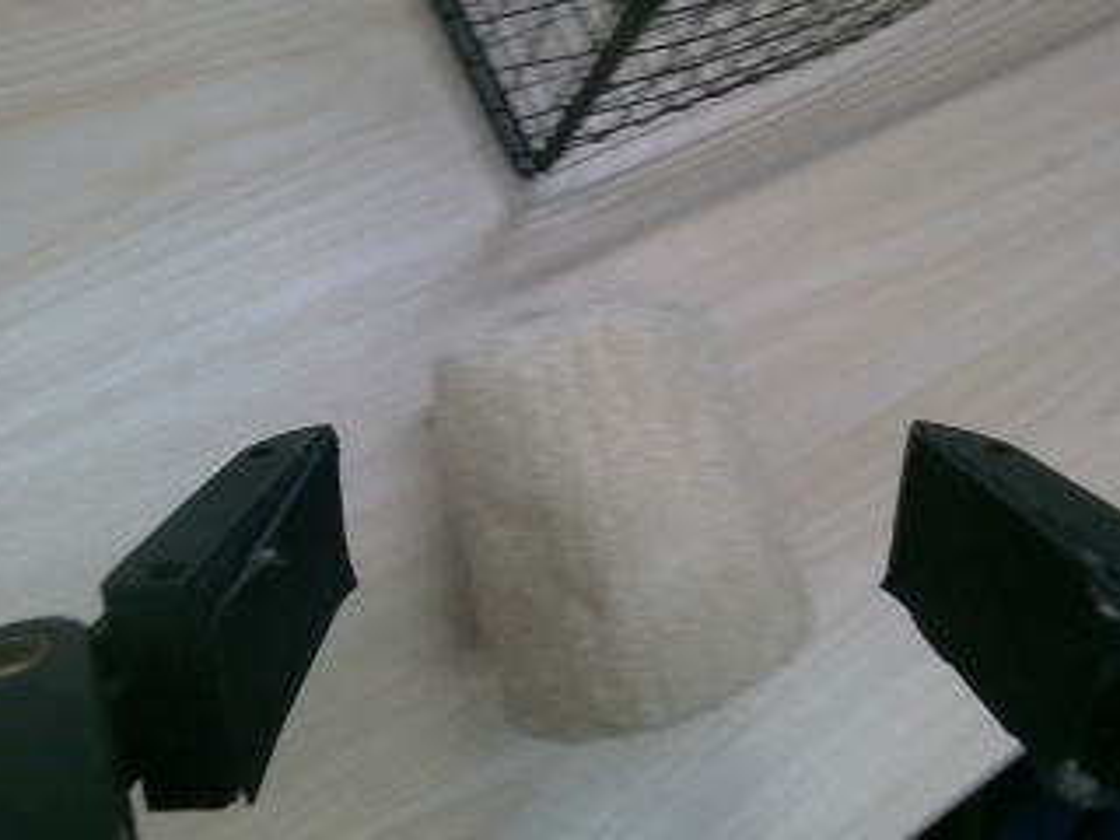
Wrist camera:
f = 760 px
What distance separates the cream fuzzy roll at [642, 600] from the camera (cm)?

13.2 cm

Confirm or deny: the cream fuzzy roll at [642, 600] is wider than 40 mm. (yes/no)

yes

